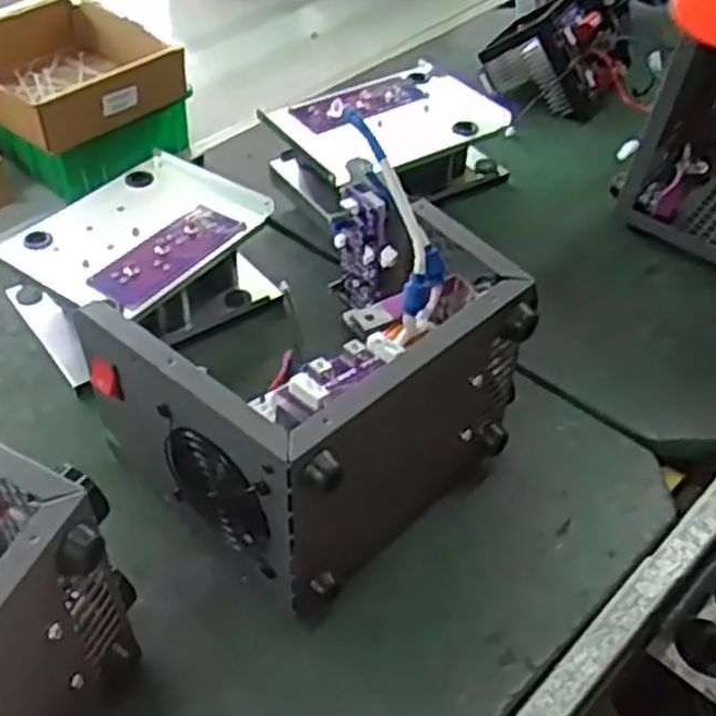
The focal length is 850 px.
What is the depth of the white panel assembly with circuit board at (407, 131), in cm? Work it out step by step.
Edge pixels: (279, 175), (506, 108)
Physical size ≈ 23.6 cm
Size in pixels = √((506 - 279)² + (175 - 108)²) = 237 px
Depth = focal length × physical size / size in pixels = 850 × 23.6 / 237 = 84.6 cm
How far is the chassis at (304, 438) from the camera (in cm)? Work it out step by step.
Edge pixels: (154, 491), (462, 226)
Physical size ≈ 26.7 cm
Size in pixels = √((462 - 154)² + (491 - 226)²) = 406 px
Depth = focal length × physical size / size in pixels = 850 × 26.7 / 406 = 55.9 cm
